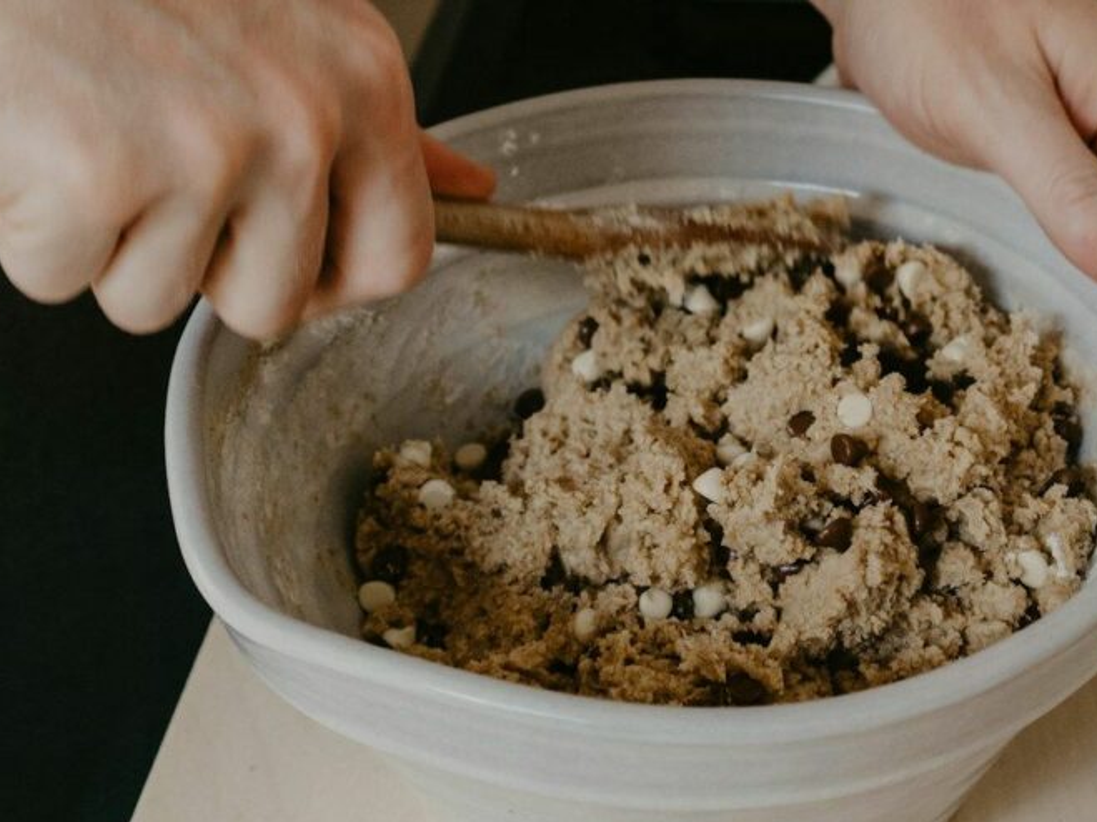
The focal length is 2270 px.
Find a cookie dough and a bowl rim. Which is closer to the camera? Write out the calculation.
Cookie dough: pixel (744, 486), depth ≈ 62.8 cm
Bowl rim: pixel (694, 719), depth ≈ 51.0 cm
Depths: 51.0 < 62.8
Closer: bowl rim
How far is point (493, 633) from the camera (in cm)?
62.4
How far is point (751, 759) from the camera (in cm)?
51.5
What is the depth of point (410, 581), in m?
0.649
